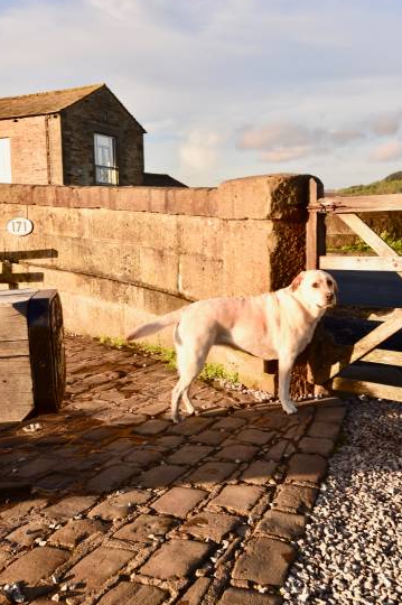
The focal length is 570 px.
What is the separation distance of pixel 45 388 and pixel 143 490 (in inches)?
81.5

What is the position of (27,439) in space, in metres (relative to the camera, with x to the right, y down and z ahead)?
(-1.25, 0.99, 4.12)

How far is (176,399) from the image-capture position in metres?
4.38

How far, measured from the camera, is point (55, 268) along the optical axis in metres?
8.21

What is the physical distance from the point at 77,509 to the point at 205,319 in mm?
1753

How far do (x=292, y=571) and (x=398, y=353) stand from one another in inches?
101

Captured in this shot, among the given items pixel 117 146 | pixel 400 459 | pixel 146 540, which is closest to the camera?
pixel 146 540

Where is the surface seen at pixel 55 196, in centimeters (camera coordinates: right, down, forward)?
(-204, -148, 796)

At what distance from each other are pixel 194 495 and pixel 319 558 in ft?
2.76

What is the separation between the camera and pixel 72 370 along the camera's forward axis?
19.9 feet

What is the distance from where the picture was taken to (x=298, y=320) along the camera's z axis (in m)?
4.40

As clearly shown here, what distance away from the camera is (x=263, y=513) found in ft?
9.63

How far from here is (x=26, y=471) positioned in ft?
11.7

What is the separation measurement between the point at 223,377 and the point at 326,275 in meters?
1.73

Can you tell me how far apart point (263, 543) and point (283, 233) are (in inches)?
108

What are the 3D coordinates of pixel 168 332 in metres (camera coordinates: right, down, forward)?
(-0.37, 0.34, 6.53)

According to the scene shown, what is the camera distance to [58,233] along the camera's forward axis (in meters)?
8.06

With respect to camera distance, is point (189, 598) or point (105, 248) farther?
point (105, 248)

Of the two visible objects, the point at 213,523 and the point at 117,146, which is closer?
the point at 213,523

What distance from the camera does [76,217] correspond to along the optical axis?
773 cm

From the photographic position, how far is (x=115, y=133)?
22800 mm

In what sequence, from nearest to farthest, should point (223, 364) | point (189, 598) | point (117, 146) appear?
point (189, 598), point (223, 364), point (117, 146)

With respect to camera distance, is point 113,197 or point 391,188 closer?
point 113,197
